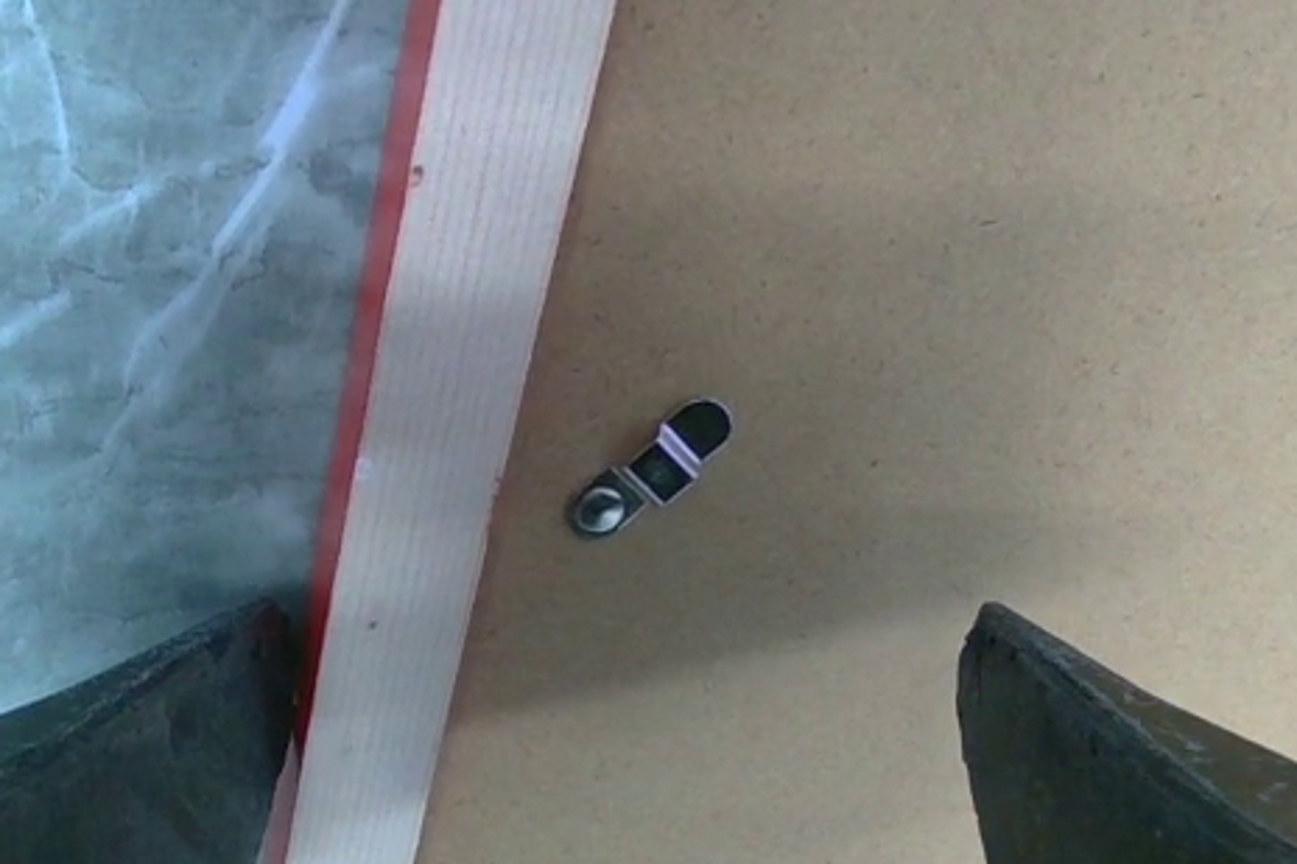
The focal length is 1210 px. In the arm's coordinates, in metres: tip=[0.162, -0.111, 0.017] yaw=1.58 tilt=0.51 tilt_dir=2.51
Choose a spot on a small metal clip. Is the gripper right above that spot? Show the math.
Small metal clip: pixel (635, 485)
Where the gripper would land: (593, 565)
Gap right in the image ≈ 0.006 m
Gap up in the image ≈ 0.012 m
Image right, in the arm's axes = (cos(yaw), sin(yaw)) = (cos(1.58), sin(1.58)) = (-0.009, 1.000)
Image up, in the arm's axes = (-sin(yaw), cos(yaw)) = (-1.000, -0.009)
Move = gap right * image right + gap up * image up = 0.006 * (-0.009, 1.000) + 0.012 * (-1.000, -0.009) = (-0.012, 0.006) m
Goal = tip + move = (0.162, -0.111) + (-0.012, 0.006) = (0.150, -0.105) m
Length of the move = sqrt((-0.012)^2 + 0.006^2) = 0.013 m
Lined up (within 0.02 m)? 0.013 < 0.02, so yes
